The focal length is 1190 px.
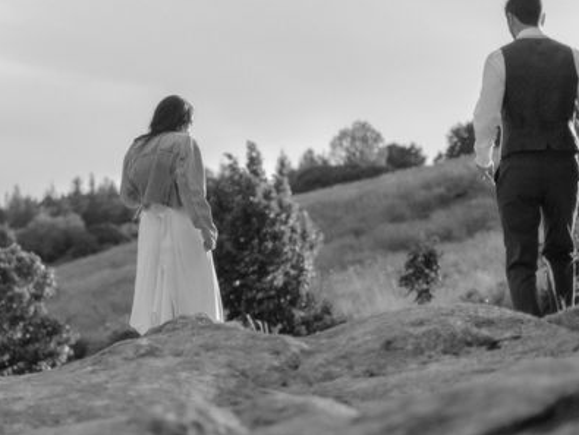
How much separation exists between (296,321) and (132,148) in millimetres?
9753

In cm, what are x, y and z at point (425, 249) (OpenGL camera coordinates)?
(239, -57, -2118)

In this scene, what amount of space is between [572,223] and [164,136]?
3.36 meters

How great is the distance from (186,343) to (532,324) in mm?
1257

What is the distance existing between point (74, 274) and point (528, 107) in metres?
47.6

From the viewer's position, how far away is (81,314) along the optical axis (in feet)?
128

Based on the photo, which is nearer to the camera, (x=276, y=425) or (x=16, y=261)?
(x=276, y=425)

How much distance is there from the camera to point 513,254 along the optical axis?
8.02 metres

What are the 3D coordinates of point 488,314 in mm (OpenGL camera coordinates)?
(727, -354, -4418)

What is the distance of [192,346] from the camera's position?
4.37 meters

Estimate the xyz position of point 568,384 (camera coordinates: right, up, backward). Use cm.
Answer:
(53, -32, -230)

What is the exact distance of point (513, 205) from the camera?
8088 millimetres

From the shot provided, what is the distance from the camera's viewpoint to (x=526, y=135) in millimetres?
8105

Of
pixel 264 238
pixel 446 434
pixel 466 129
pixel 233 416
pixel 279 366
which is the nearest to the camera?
pixel 446 434

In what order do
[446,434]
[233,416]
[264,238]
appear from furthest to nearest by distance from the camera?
[264,238]
[233,416]
[446,434]

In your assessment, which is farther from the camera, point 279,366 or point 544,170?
point 544,170

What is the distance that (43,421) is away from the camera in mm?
3679

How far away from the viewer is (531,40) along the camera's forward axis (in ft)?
26.9

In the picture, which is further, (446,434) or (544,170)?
(544,170)

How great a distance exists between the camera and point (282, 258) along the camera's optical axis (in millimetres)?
19496

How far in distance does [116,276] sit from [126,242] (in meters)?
23.5

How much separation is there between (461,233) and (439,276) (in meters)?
14.6

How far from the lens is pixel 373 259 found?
34.5 meters
